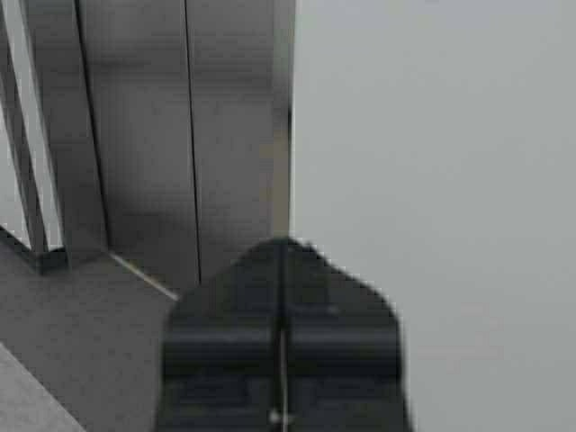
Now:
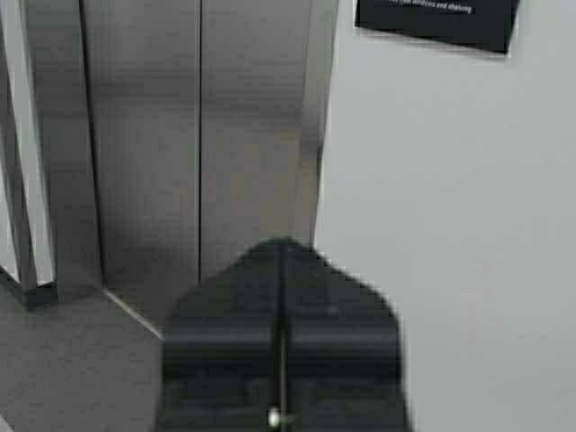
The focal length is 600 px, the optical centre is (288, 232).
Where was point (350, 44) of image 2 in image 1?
[310, 3]
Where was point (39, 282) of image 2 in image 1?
[48, 245]
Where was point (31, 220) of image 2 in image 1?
[39, 192]
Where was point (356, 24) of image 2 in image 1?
out of view
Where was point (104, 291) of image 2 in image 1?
[111, 254]
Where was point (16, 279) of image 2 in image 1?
[28, 248]
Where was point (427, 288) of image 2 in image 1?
[385, 212]
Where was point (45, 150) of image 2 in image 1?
[49, 125]
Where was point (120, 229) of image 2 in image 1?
[122, 196]
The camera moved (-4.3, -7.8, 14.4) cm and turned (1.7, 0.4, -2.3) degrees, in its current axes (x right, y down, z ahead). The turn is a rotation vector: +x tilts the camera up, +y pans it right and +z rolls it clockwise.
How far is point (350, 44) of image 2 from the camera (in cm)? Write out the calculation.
In image 1: (310, 3)
Lens distortion: small
Corrected for the turn = (310, 3) rotated by (-1.7, -0.4, 2.3) degrees = (314, 24)
Disparity in x = 314 - 350 = -36 px
Pixels from centre = 314 - 288 = 26 px
Depth = (focal length * move right - pixels from centre * move ahead) / disparity = (600 * (-4.3) - 26 * 14.4) / (-36) = (-2580 - 374.4) / (-36) = -2954.4 / (-36) = 82.1 cm
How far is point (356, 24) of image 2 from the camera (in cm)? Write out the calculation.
In image 1: out of view, so can't triangulate
Estimated depth: about 81.2 cm
